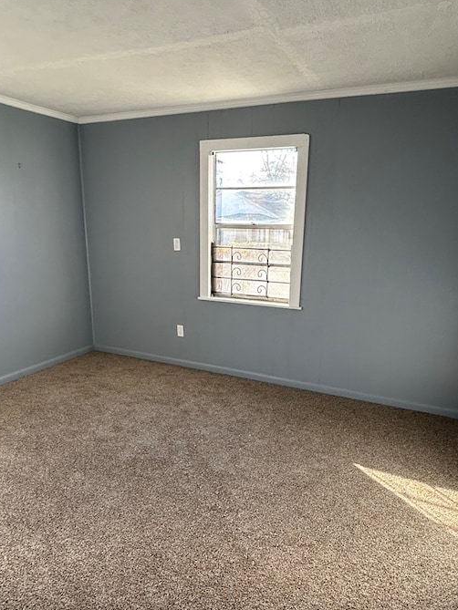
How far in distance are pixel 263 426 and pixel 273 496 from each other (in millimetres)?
768

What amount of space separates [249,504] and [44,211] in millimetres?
3277

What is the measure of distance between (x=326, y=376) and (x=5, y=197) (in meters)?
3.24

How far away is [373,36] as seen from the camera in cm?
203

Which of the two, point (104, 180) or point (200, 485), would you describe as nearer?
point (200, 485)

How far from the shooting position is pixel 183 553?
174 cm

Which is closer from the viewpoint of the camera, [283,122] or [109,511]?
[109,511]

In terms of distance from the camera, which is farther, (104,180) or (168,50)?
(104,180)

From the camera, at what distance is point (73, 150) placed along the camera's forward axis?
4.07 meters

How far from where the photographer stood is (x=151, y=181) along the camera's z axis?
12.6ft

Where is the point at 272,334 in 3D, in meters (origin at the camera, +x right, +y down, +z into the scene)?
(0.41, 0.28, 3.58)

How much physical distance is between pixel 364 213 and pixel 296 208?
0.55 m

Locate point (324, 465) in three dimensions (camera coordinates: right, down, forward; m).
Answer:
(0.61, 1.02, 2.40)

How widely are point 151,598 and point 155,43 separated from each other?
2.71 metres

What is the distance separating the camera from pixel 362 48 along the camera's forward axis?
2189 millimetres

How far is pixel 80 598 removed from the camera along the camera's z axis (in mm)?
1529

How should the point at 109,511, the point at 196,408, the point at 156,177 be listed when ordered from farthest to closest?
the point at 156,177 → the point at 196,408 → the point at 109,511

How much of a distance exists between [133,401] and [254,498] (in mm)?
1528

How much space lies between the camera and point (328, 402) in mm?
3260

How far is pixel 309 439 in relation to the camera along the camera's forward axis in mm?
2688

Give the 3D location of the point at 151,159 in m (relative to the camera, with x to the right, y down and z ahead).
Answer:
(-0.74, -1.40, 3.79)

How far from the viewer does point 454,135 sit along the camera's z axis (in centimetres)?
269

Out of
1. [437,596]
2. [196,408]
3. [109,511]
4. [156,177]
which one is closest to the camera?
[437,596]
